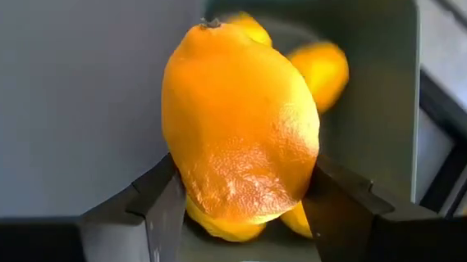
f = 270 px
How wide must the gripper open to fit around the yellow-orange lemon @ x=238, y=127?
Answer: around 0.048 meters
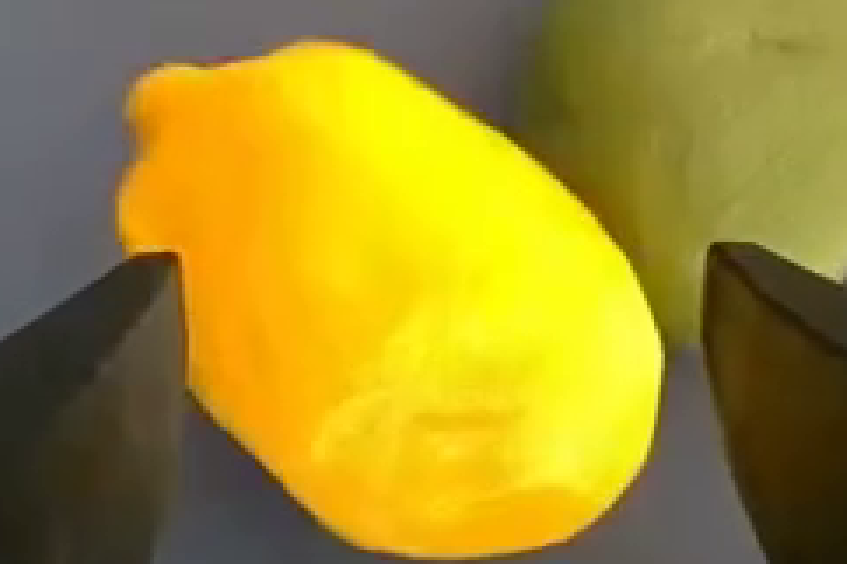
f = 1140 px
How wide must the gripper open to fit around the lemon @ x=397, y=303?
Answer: around 0.045 meters
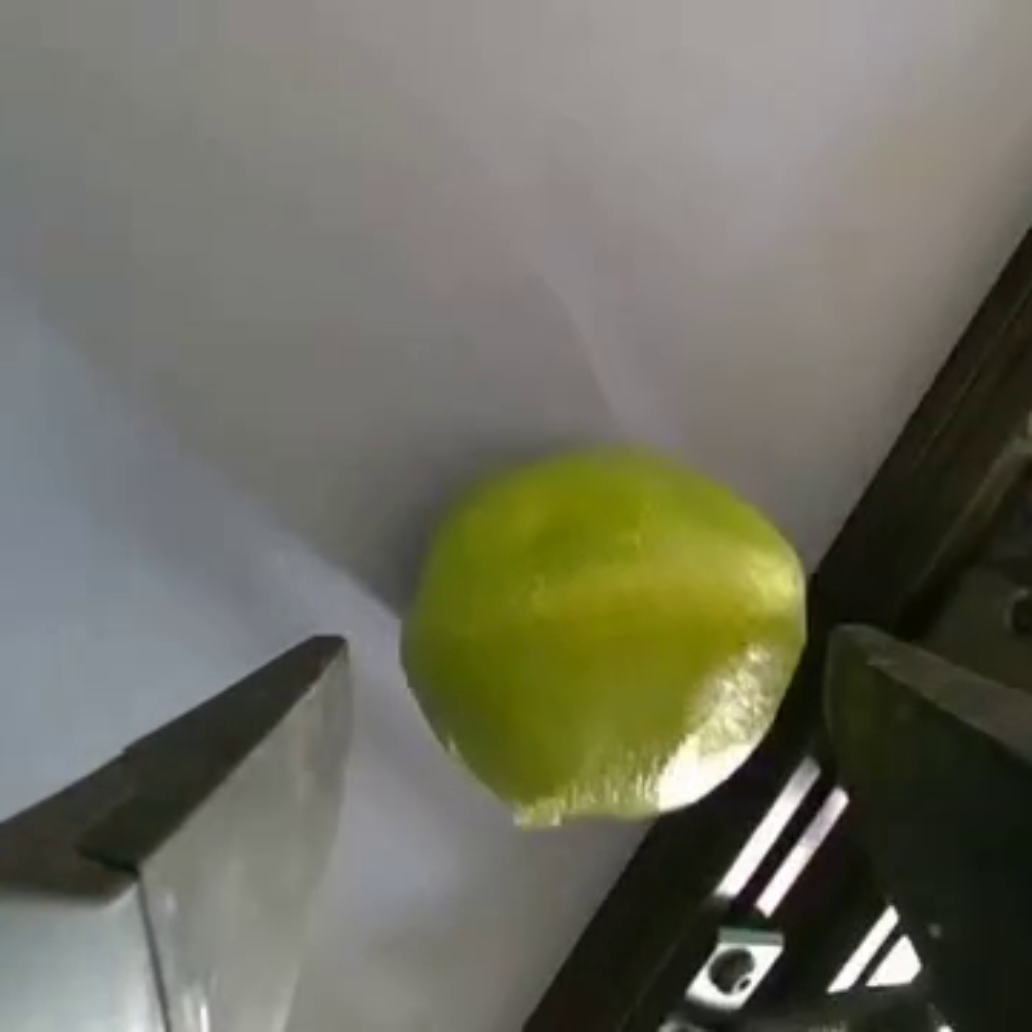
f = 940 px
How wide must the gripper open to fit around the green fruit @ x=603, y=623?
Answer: around 0.049 meters
